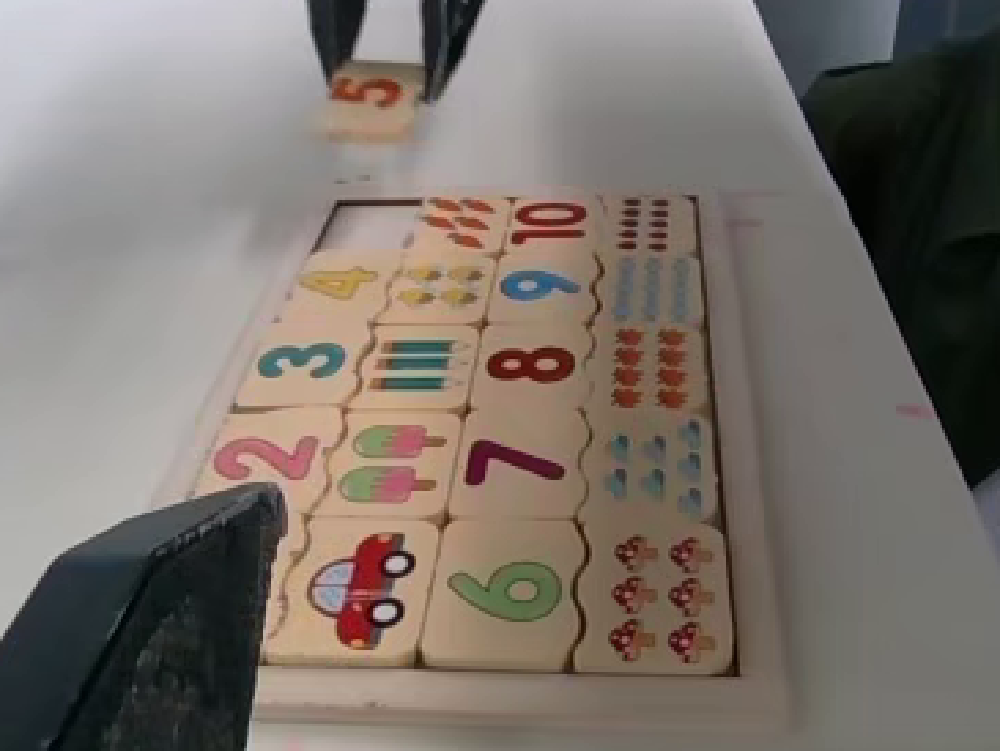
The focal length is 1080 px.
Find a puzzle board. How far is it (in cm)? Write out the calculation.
Location: (494, 404)
Endpoints: (176, 467), (757, 460)
Size in pixels = √((757 − 176)² + (467 − 460)²) = 581 px
True size ≈ 12.6 cm
Depth = focal length × true size ÷ size in pixels = 1080 × 12.6 ÷ 581 = 23.4 cm
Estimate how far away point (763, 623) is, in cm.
19.6
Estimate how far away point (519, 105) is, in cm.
40.0
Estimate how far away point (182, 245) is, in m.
0.326
